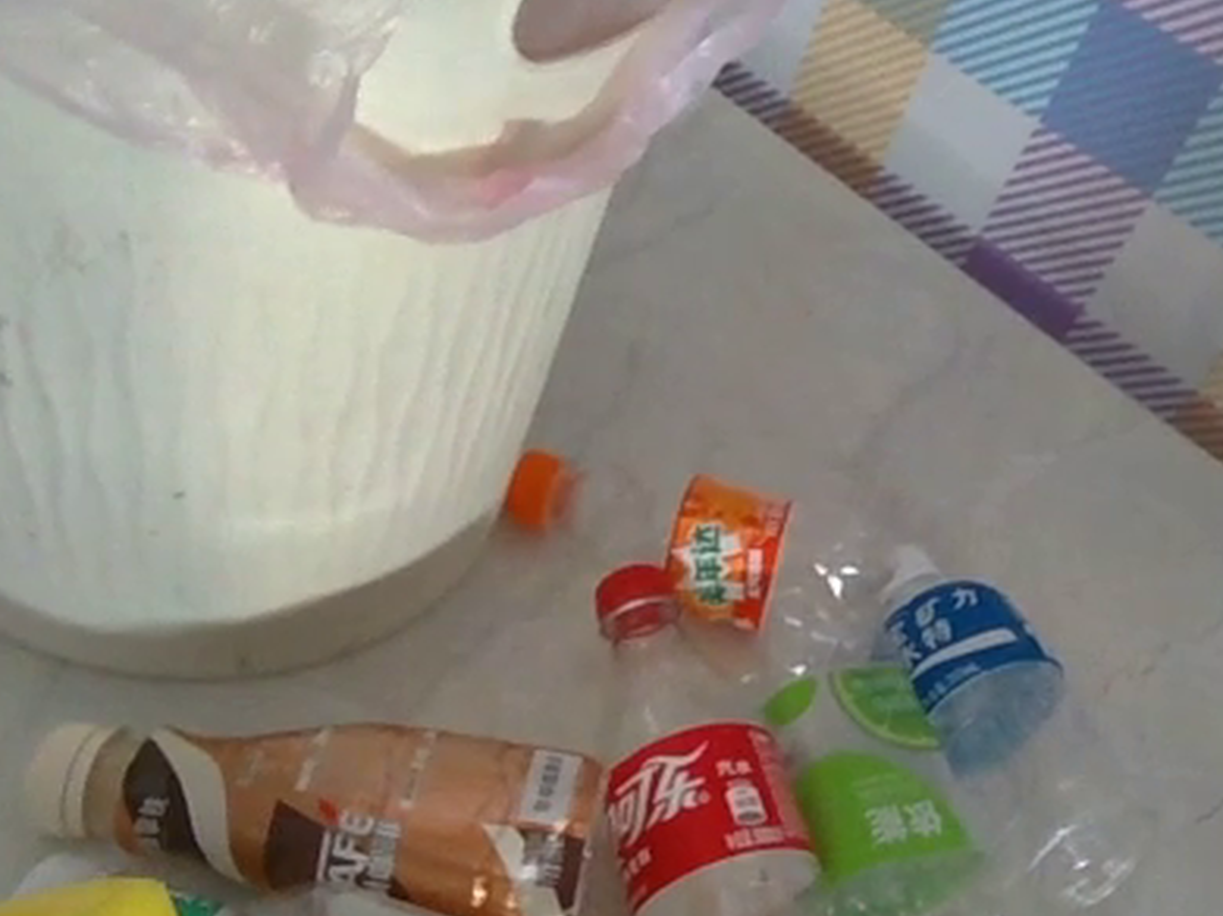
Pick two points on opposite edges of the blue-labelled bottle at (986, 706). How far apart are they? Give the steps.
Physical size: about 14.3 cm
Opposite edges: (895, 579), (1114, 885)
Size in the image = sqrt((1114 - 895)^2 + (885 - 579)^2) = 376 px
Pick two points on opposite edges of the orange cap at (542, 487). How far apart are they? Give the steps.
Physical size: about 3.1 cm
Opposite edges: (530, 527), (554, 453)
Size in the image = sqrt((554 - 530)^2 + (527 - 453)^2) = 78 px
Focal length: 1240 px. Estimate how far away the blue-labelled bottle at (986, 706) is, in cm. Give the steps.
Distance = focal length * physical size / size in the image = 1240 * 14.3 / 376 = 47.2 cm
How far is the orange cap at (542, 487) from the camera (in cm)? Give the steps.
Distance = focal length * physical size / size in the image = 1240 * 3.1 / 78 = 49.3 cm
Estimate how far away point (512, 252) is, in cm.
33.5
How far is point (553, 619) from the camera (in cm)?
48.2
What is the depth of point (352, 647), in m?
0.44
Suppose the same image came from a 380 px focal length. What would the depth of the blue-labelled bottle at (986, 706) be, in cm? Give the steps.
Distance = focal length * physical size / size in the image = 380 * 14.3 / 376 = 14.5 cm
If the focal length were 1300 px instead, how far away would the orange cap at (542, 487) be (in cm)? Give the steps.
Distance = focal length * physical size / size in the image = 1300 * 3.1 / 78 = 51.7 cm
